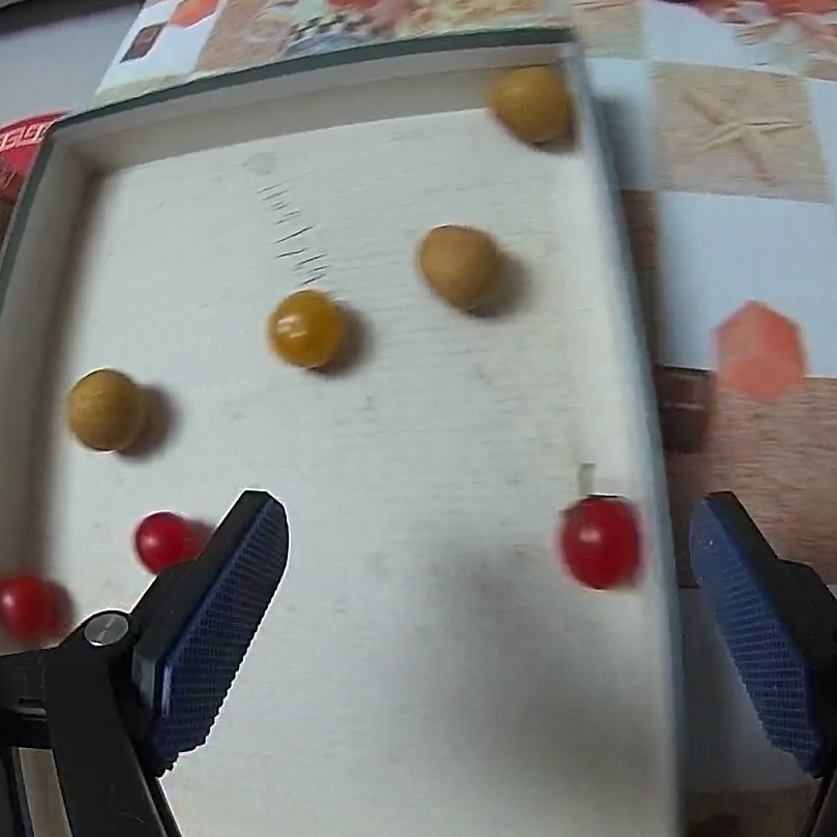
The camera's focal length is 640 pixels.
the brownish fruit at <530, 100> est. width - 0.025 m
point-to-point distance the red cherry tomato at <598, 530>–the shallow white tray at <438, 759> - 0.079 m
